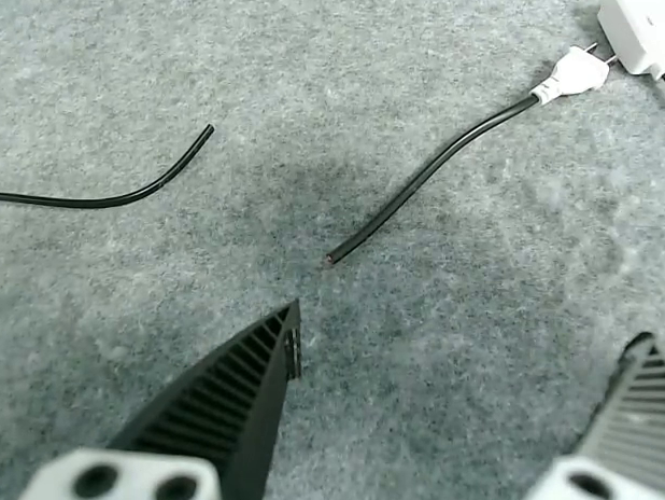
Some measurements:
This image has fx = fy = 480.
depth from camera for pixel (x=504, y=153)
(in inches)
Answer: 9.1
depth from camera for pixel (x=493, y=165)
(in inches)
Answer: 9.0
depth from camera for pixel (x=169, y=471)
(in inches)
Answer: 2.9
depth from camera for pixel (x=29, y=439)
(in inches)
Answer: 7.2
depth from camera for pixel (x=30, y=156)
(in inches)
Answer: 9.8
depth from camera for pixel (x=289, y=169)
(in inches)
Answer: 9.2
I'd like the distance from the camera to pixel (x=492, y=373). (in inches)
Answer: 7.3
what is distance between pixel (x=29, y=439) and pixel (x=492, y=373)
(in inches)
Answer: 6.9
